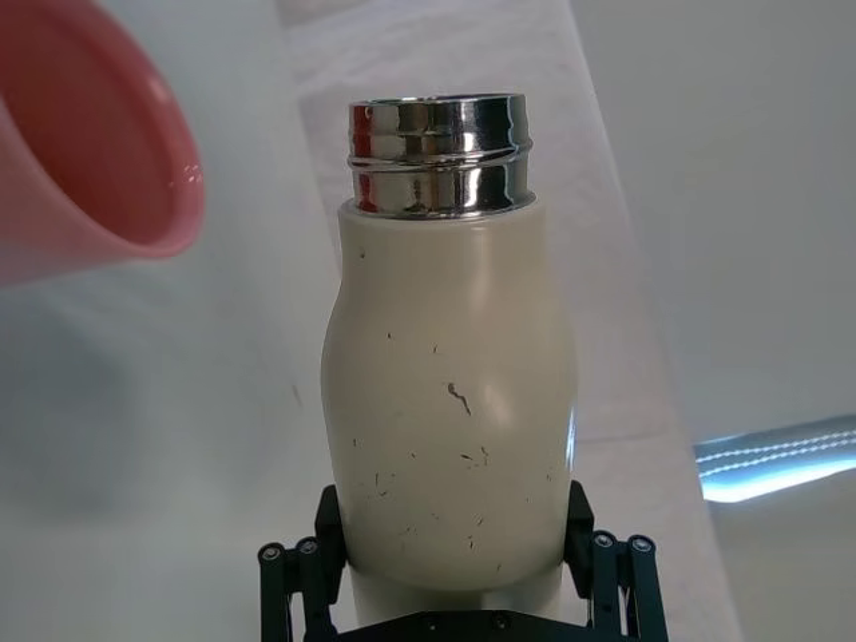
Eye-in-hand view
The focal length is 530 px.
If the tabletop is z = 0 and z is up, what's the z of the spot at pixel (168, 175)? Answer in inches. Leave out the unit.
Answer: 2.9
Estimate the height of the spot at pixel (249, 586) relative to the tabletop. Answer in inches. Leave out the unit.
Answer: 0.0
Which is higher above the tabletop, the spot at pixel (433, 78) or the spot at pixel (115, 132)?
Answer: spot at pixel (433, 78)
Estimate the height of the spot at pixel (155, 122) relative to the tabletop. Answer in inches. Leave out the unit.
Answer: 2.9
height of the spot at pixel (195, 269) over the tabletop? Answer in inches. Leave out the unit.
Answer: 0.0
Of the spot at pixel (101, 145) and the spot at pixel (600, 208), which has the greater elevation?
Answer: spot at pixel (600, 208)
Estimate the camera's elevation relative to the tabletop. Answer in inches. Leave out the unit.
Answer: 6.3
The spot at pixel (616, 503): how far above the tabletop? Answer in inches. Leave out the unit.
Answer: 8.5
